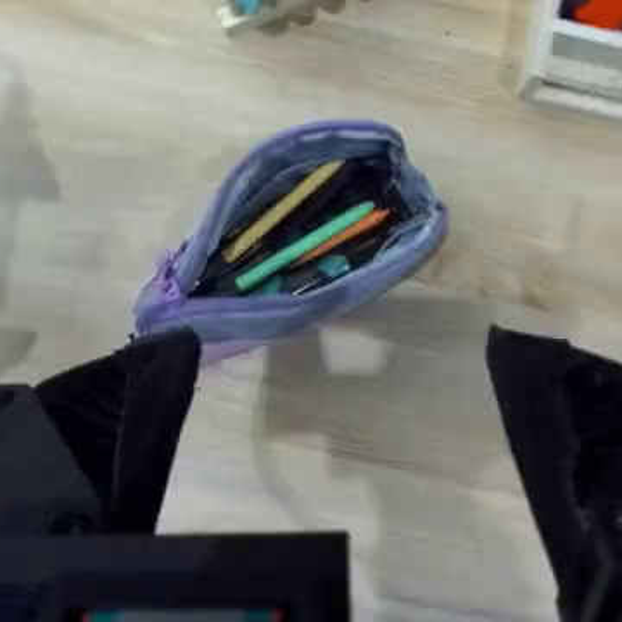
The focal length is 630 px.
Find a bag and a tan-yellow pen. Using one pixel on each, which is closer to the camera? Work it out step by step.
Bag: at (237, 322), depth ≈ 37.4 cm
Tan-yellow pen: at (275, 215), depth ≈ 42.6 cm
Depths: 37.4 < 42.6
Answer: bag
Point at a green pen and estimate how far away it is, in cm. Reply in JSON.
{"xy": [284, 258], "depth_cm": 41.7}
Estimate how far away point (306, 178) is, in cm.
43.4
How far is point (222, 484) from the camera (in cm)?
45.3
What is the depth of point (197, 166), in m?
0.47
